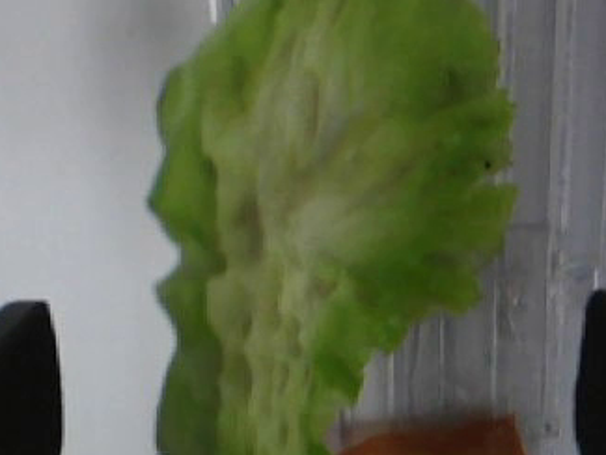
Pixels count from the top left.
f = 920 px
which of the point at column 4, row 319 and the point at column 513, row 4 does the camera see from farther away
point at column 513, row 4

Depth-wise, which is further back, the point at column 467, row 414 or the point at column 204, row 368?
point at column 467, row 414

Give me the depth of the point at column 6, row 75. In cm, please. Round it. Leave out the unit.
18

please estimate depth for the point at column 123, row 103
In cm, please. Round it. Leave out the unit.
18

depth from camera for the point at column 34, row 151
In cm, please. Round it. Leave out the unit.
19

